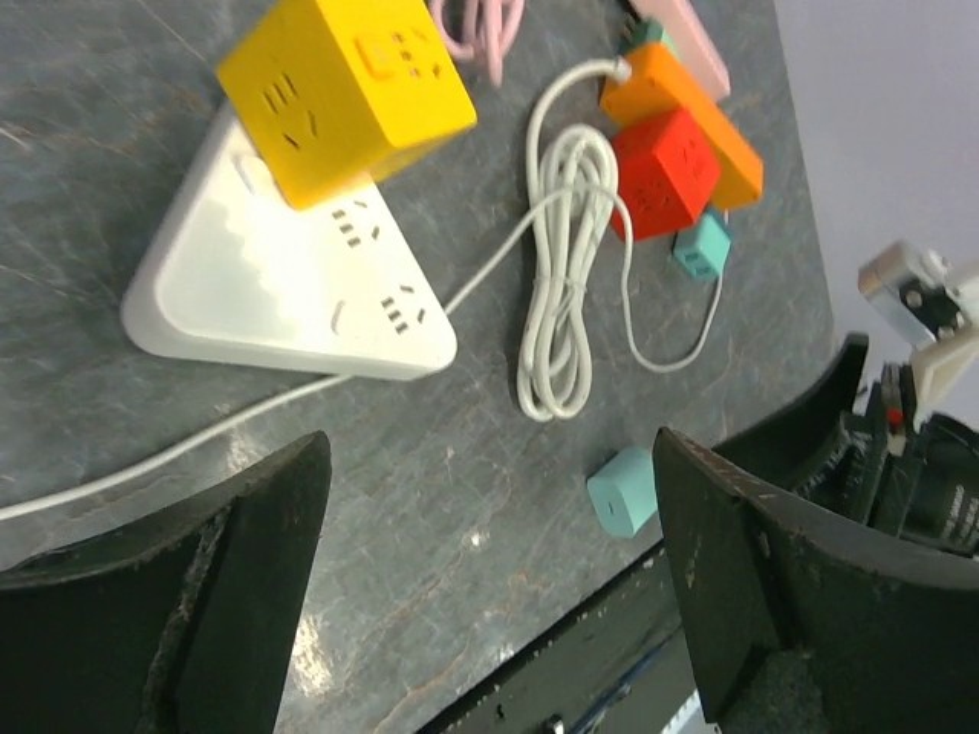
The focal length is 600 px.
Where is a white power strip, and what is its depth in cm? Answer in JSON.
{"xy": [247, 279], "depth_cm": 21.2}
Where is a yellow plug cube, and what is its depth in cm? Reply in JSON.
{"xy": [341, 87], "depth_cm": 19.1}
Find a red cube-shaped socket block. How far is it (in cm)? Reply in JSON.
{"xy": [667, 161], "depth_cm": 37.4}
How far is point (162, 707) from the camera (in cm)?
7.5
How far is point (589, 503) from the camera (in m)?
0.39
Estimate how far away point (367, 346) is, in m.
0.25
